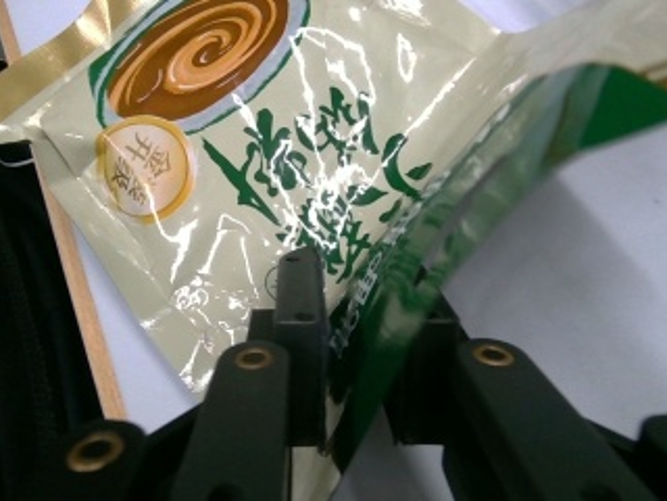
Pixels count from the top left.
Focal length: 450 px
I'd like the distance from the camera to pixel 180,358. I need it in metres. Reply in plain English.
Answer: The depth is 0.114 metres.
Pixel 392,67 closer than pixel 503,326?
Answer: Nope
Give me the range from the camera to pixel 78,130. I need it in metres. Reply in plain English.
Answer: Depth: 0.123 metres.
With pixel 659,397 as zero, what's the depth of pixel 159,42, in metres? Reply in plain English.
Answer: The gap is 0.033 metres.
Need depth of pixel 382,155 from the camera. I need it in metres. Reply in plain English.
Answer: 0.125 metres.
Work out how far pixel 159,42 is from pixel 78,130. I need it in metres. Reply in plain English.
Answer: I'd say 0.035 metres.
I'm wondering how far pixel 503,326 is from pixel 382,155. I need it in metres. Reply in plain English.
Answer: Looks like 0.054 metres.
